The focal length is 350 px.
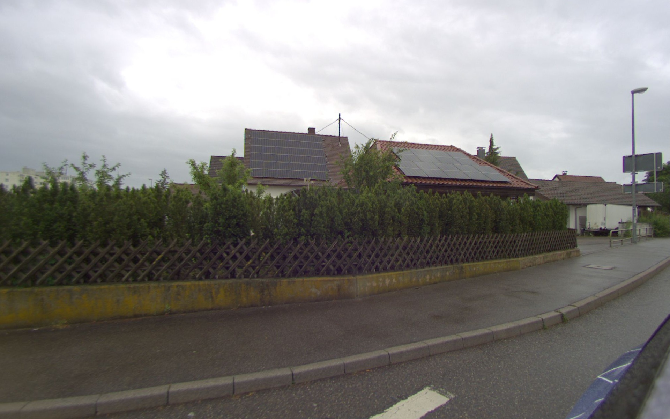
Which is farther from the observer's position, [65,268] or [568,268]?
[568,268]

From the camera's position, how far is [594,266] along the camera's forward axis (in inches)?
340

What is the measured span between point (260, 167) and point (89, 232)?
76.2 ft

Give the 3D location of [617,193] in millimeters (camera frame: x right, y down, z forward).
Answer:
(25365, -1025, 30629)

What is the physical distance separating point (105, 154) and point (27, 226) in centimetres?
518

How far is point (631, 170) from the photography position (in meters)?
18.6

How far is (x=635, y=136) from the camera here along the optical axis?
18.4 meters

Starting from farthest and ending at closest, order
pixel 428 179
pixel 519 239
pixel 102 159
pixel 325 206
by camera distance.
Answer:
pixel 428 179 > pixel 102 159 > pixel 519 239 > pixel 325 206

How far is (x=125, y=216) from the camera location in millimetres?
4898

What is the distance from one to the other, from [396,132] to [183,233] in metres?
6.87

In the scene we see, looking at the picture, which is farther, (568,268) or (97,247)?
(568,268)

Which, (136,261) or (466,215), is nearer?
(136,261)

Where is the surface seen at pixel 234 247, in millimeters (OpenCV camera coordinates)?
(-1416, 586, 5092)

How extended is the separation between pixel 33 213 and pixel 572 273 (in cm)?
992

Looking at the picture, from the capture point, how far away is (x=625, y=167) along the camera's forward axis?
18979 millimetres

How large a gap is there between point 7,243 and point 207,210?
237 cm

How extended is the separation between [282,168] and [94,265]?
23.6 meters

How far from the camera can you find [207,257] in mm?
5260

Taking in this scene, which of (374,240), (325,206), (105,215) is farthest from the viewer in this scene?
(374,240)

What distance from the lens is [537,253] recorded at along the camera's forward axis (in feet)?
30.0

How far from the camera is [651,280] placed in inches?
306

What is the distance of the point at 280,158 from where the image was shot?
28586mm

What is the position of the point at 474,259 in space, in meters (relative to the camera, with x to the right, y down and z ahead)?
(3.22, 1.16, 7.79)
